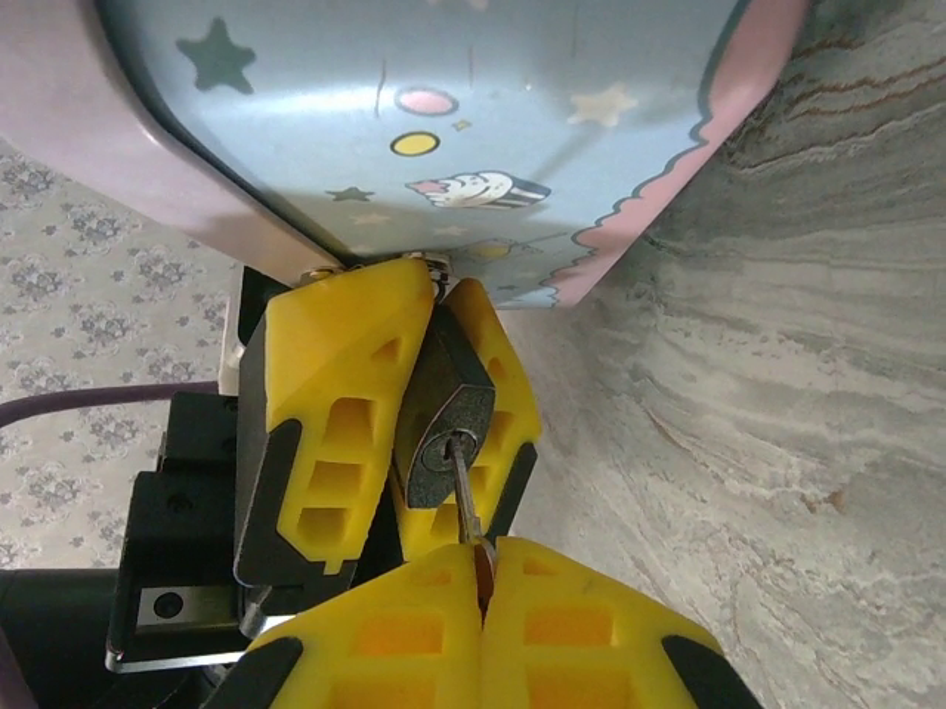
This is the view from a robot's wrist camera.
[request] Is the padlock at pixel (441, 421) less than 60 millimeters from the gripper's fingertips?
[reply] Yes.
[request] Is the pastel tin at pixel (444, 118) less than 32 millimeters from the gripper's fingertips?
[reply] No.
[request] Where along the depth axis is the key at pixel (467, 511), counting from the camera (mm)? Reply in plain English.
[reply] It's 101 millimeters away.
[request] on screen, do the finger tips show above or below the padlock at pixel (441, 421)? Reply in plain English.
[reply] The finger tips appear below the padlock at pixel (441, 421) in the photo.
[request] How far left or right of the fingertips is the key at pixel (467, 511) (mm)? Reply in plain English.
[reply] Close to 2 millimeters to the left.
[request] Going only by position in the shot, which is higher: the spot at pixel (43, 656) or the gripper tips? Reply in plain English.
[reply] In the shot, the gripper tips appear higher than the spot at pixel (43, 656).
